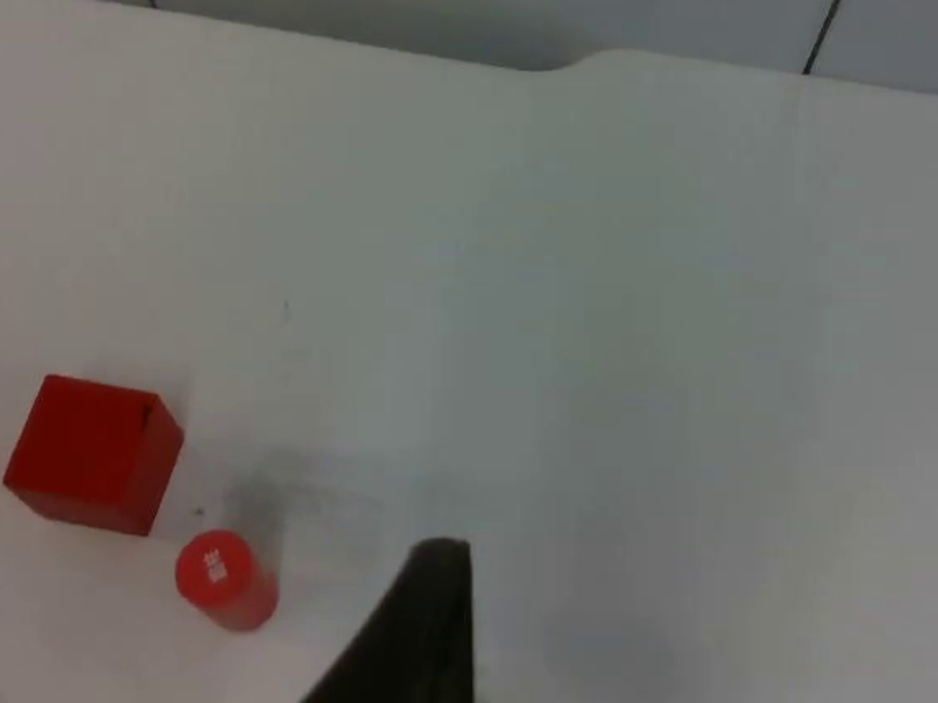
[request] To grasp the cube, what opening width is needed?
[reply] 6.4 centimetres
